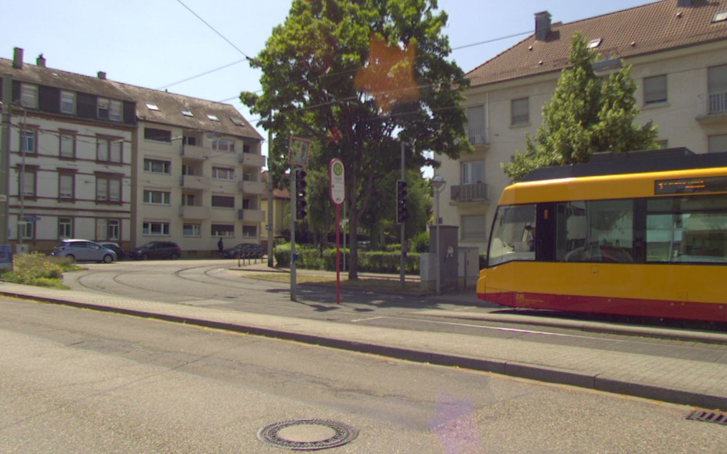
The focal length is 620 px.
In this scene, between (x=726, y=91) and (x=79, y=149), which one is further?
(x=79, y=149)

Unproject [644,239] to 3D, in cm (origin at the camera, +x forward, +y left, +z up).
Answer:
(1179, -531, -23)

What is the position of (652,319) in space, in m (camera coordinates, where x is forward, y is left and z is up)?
(12.12, -5.61, -1.74)

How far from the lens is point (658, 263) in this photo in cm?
1171

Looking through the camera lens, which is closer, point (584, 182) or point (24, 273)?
point (584, 182)

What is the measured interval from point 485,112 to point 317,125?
10.8 metres

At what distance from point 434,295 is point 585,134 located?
6.38 meters

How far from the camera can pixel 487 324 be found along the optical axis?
467 inches

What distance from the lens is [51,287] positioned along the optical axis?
1836cm

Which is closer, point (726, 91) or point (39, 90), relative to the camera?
point (726, 91)

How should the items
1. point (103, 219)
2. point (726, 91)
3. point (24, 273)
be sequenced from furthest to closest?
point (103, 219) > point (726, 91) > point (24, 273)

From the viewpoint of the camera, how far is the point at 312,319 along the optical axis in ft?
41.7

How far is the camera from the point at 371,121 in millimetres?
22737

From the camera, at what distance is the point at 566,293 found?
12.8 m

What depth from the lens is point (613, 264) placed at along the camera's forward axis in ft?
40.1

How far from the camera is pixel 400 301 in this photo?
17546 millimetres

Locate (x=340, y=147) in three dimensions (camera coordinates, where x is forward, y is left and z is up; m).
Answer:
(23.55, 0.90, 2.98)

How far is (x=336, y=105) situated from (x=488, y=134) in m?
12.2

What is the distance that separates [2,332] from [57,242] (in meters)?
34.3

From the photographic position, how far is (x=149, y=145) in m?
54.8

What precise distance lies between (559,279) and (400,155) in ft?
39.2

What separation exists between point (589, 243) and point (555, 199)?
8.15 feet

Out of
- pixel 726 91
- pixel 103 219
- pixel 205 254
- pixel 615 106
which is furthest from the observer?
pixel 205 254
